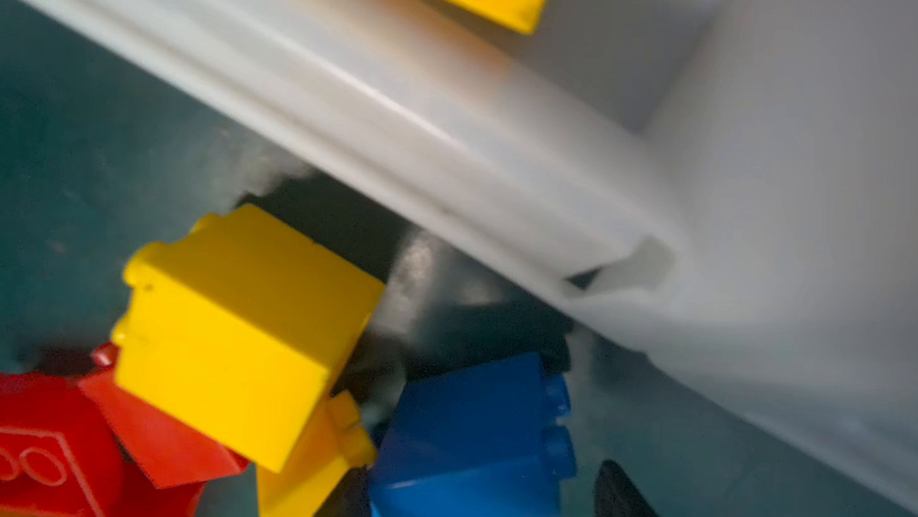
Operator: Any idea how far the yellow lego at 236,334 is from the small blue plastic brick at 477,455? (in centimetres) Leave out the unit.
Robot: 5.1
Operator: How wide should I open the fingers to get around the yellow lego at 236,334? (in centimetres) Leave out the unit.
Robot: 4.2
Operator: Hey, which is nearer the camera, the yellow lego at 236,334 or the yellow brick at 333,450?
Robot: yellow lego
